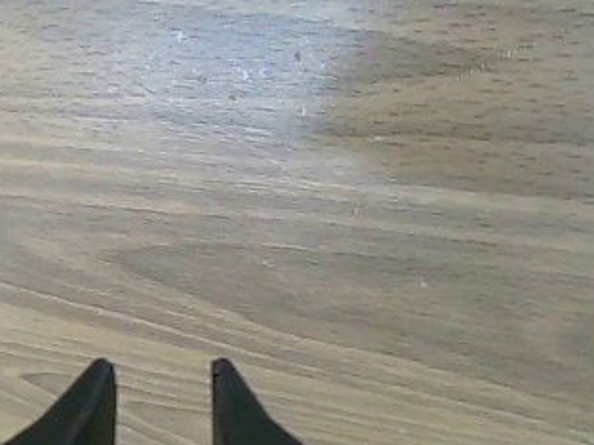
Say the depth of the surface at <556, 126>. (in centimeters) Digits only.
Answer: 16.5
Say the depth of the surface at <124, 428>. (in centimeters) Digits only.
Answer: 26.8
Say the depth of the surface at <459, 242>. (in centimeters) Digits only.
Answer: 18.6
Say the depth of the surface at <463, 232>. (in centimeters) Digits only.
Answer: 18.4
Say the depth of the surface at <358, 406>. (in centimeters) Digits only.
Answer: 22.3
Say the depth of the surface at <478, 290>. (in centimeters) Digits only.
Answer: 19.1
